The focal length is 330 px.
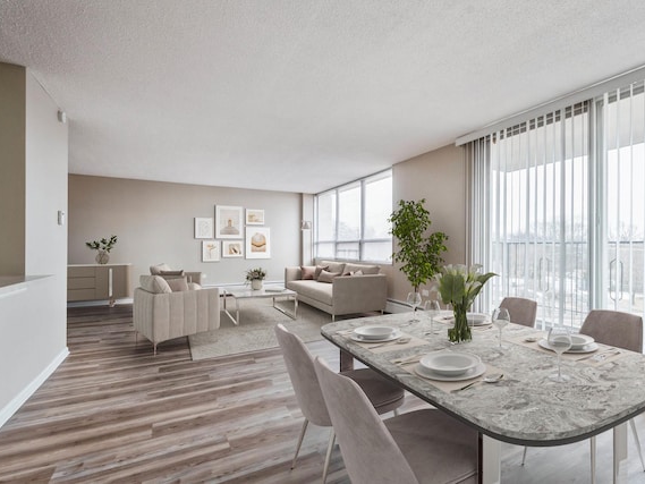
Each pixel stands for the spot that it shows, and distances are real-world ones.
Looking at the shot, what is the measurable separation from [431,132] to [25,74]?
152 inches

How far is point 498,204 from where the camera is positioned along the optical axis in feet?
12.4

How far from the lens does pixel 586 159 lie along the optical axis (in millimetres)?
2942

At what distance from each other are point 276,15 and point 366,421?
218 centimetres

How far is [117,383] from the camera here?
9.62 feet

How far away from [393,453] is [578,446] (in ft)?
5.90

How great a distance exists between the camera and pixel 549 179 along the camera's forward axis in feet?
10.6

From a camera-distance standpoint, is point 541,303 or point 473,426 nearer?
point 473,426

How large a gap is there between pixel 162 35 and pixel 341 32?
1.17 m

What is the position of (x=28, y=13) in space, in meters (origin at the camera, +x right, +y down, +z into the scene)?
(-1.73, -1.35, 2.06)

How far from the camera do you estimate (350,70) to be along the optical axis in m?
2.62

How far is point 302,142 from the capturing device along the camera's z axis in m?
4.47

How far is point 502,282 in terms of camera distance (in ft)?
12.3

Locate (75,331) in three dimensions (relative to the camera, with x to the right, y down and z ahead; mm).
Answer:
(-3261, 1185, 4589)

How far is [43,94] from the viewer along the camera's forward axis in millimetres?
3066

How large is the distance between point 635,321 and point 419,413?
1.32 m

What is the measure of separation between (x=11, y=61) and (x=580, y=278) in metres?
5.02

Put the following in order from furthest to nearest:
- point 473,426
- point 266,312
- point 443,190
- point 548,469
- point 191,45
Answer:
point 266,312 → point 443,190 → point 191,45 → point 548,469 → point 473,426

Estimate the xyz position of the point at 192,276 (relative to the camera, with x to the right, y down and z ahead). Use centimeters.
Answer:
(-236, 62, 620)

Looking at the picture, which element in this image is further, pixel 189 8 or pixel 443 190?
pixel 443 190

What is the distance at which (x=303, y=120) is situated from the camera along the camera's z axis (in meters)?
3.71

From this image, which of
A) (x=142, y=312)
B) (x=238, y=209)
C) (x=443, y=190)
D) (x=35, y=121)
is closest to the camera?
(x=35, y=121)

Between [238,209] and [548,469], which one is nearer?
[548,469]
